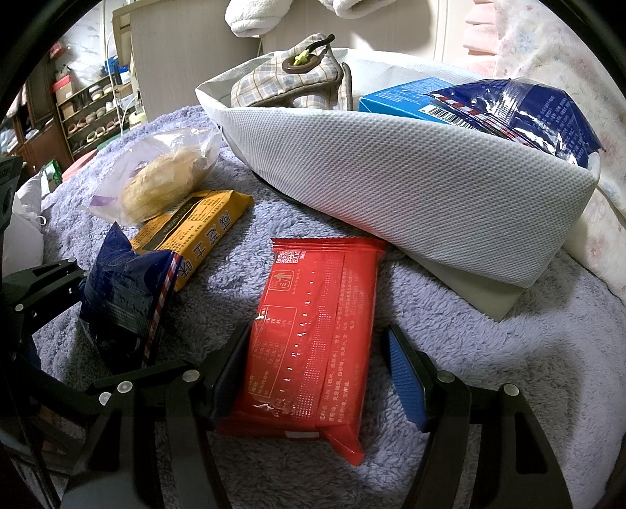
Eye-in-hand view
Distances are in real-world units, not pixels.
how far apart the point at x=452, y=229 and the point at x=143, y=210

around 19.0 centimetres

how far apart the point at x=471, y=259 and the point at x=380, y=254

around 5.2 centimetres

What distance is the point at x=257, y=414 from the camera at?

around 7.8 centimetres

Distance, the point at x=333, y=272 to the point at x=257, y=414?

around 7.3 centimetres

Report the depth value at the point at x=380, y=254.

around 12.6 centimetres

